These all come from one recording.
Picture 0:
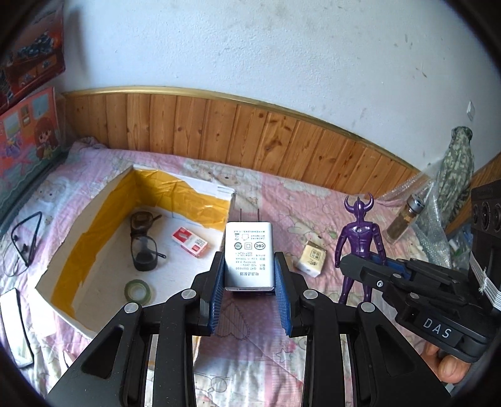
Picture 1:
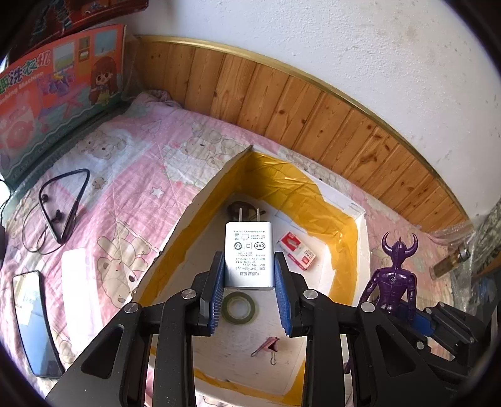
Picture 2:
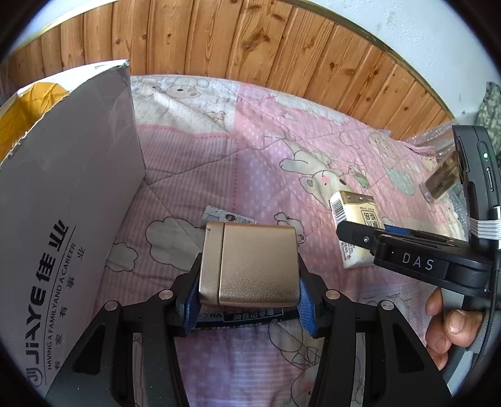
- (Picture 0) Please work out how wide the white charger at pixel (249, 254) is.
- approx. 1.1 inches
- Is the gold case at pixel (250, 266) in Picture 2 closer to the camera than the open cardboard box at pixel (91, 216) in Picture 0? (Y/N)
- Y
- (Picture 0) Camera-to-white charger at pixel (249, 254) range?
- approx. 4.4 inches
